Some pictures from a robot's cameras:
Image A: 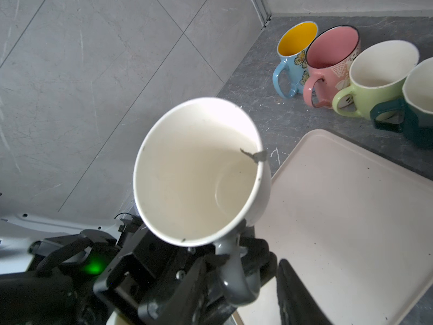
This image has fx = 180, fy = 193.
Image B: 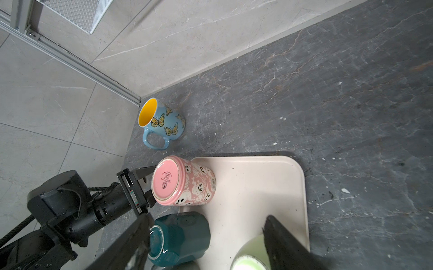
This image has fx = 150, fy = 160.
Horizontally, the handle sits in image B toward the left.
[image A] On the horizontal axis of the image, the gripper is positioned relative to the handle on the left.
